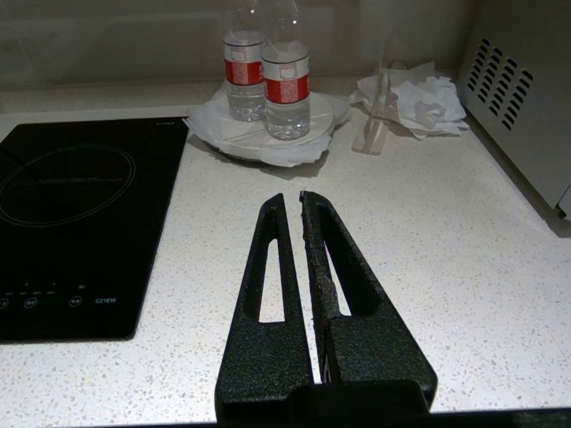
The camera sees the spot at pixel (x=436, y=345) at a depth of 35 centimeters.
The image puts the spot at pixel (x=204, y=359) at a depth of 34 centimeters.
From the look of it, the spot at pixel (x=147, y=178) is 53 centimeters from the camera.
Measured from the camera, the closer of the spot at pixel (x=135, y=211) and the spot at pixel (x=85, y=361) is the spot at pixel (x=85, y=361).
From the lens, the spot at pixel (x=292, y=55) is about 48 centimeters away.
As the crow flies, the spot at pixel (x=204, y=359) to the spot at pixel (x=147, y=178) is 29 centimeters.
In this image, the depth of the spot at pixel (x=55, y=82) is roughly 68 centimeters.
